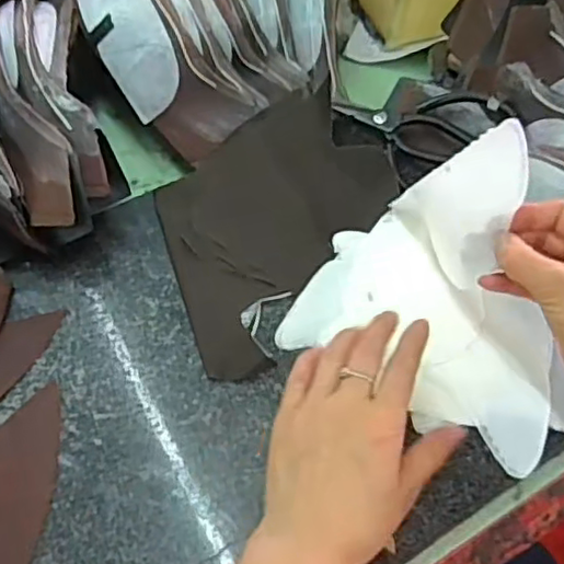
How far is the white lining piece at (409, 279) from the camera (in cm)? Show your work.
Edges: (515, 118), (515, 478)
Physical size: about 22.6 cm
Apparent size = 478 - 118 = 360 px
Focal length: about 690 px
Distance from the camera = focal length * physical size / apparent size = 690 * 22.6 / 360 = 43.3 cm
